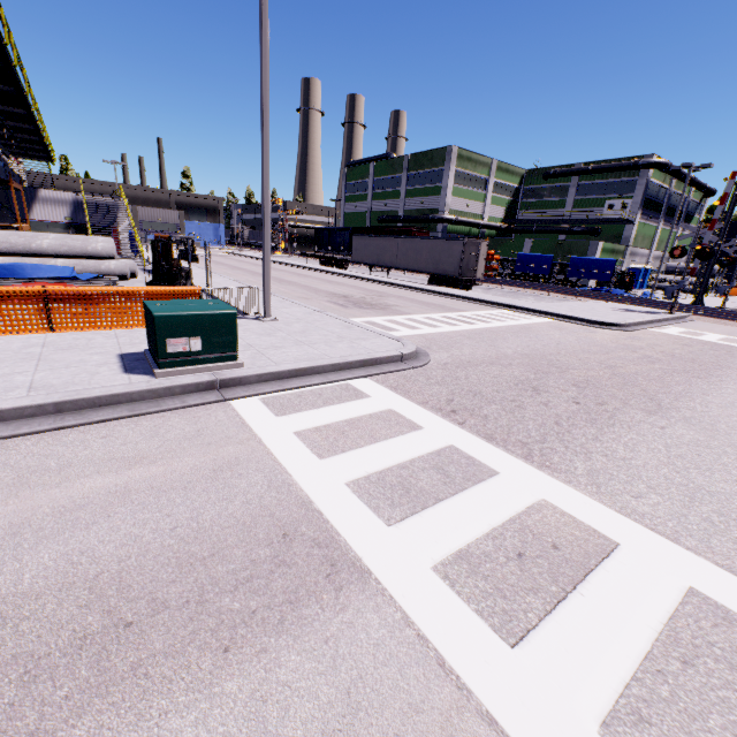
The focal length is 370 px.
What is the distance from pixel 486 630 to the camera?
2.75 metres

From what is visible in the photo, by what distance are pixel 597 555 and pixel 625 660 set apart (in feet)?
3.39

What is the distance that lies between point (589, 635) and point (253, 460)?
3.72m

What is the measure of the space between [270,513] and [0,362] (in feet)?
20.4

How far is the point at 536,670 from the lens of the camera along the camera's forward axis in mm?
2508

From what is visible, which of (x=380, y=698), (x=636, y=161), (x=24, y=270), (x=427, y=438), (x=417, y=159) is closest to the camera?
(x=380, y=698)

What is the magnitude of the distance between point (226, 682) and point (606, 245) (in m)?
51.4

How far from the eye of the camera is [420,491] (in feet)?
14.1

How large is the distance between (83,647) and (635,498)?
5522 millimetres

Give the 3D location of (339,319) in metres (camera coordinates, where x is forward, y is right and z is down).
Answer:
(12.37, -0.99, -1.64)

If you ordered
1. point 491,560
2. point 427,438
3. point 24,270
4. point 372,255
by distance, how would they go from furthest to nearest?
1. point 372,255
2. point 24,270
3. point 427,438
4. point 491,560

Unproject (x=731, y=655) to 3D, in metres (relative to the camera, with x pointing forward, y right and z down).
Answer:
(2.71, 2.67, 2.11)

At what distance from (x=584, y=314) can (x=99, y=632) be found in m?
20.7

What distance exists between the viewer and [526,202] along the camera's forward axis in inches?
2159

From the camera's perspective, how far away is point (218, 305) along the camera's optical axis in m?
6.96

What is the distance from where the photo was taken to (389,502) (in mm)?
4055

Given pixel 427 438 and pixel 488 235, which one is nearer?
pixel 427 438

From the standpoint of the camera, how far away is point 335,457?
15.8 ft

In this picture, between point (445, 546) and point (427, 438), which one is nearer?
point (445, 546)

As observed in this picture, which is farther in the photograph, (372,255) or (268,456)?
(372,255)

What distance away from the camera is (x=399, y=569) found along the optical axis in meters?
3.22

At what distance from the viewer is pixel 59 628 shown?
254 cm

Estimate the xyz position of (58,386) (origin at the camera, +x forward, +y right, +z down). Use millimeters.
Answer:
(5645, -4754, 273)
